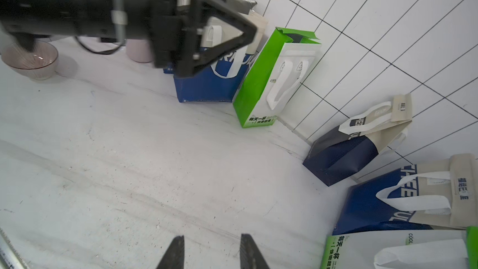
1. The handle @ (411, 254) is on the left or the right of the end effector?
right
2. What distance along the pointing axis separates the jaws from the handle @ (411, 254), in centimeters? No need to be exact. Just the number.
13
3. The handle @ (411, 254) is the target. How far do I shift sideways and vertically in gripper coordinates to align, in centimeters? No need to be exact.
right by 32; down by 20
